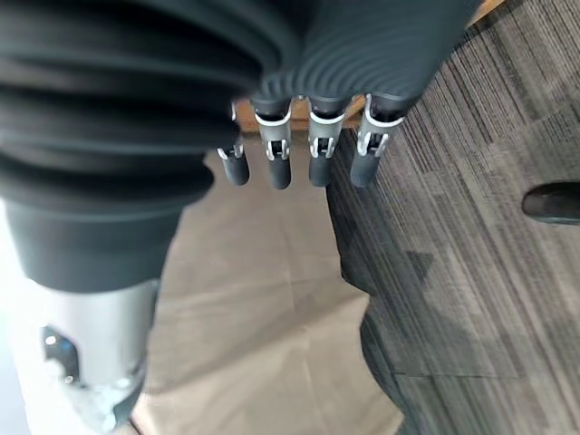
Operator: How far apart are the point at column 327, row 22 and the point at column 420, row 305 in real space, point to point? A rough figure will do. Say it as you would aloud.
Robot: eighty-one centimetres
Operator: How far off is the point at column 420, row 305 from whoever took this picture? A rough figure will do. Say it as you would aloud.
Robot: seventy-four centimetres
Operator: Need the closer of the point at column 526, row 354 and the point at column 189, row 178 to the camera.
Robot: the point at column 189, row 178
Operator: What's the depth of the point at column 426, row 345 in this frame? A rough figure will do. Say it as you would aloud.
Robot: seventy-six centimetres
